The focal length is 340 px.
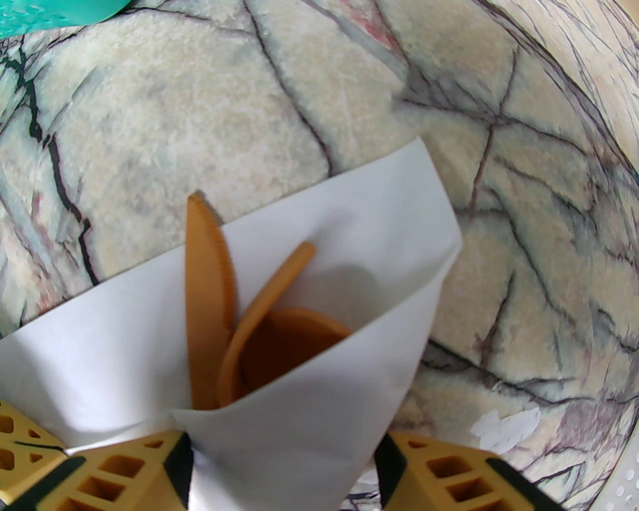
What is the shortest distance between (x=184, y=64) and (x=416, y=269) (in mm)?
93

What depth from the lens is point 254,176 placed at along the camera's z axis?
0.09m

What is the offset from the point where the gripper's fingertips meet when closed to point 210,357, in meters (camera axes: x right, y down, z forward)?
(-0.023, -0.022, -0.002)

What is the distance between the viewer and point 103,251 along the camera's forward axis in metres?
0.09

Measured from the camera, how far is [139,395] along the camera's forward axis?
0.09 meters

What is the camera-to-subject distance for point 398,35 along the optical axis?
0.09m

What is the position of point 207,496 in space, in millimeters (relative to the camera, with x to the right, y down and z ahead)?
(-26, 77, 85)

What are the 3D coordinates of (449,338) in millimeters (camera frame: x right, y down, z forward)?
(48, 24, 90)

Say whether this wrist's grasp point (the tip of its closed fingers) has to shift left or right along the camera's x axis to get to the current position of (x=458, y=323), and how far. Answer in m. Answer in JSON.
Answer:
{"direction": "right", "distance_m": 0.049}

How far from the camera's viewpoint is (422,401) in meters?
0.09

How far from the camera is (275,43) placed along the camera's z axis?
0.09 m

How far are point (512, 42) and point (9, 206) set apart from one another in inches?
8.06

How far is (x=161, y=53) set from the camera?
0.287 feet

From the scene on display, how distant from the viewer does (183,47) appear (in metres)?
0.09

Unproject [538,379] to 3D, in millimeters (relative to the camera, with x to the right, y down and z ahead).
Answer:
(93, 45, 90)

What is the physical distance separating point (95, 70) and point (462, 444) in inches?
7.32

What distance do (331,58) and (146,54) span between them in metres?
0.06

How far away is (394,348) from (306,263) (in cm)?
3.2

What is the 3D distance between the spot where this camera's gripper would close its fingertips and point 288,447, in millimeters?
17

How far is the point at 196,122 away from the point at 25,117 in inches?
3.14

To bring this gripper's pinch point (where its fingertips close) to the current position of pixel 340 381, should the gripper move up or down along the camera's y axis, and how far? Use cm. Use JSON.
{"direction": "up", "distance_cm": 2.2}

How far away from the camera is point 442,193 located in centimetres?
8.8
